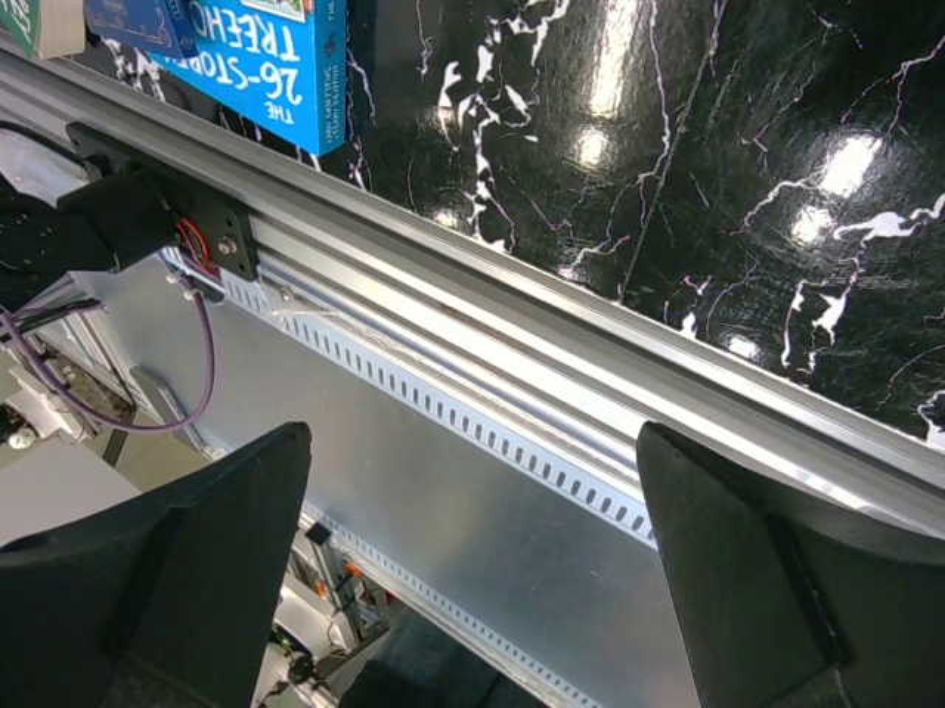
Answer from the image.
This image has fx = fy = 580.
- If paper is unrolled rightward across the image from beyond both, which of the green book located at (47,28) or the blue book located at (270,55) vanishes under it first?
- The green book.
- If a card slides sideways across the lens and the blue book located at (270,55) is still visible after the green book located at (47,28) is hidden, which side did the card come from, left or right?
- Left.
